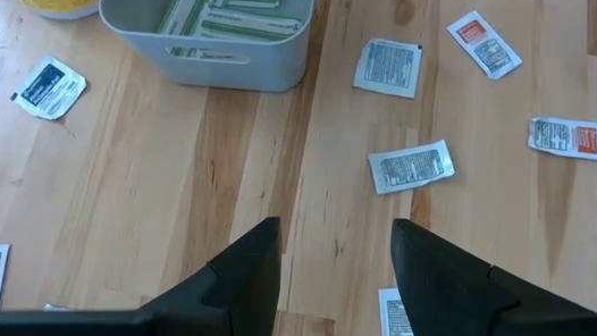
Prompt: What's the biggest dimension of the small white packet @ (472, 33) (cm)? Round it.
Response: 6 cm

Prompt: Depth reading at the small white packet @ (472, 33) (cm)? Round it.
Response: 31 cm

